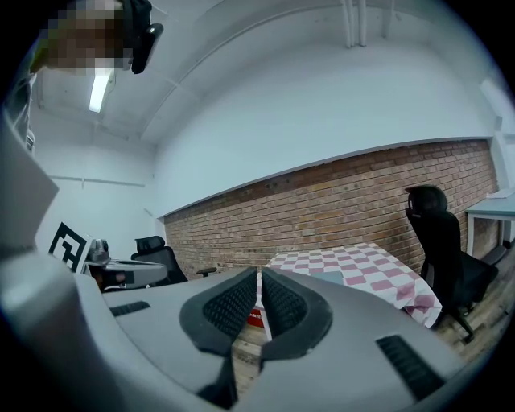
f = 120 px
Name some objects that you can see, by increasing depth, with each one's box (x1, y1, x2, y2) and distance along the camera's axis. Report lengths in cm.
1. light blue cloth: [311, 271, 344, 286]; 45.9 cm
2. black office chair: [131, 236, 216, 286]; 101.4 cm

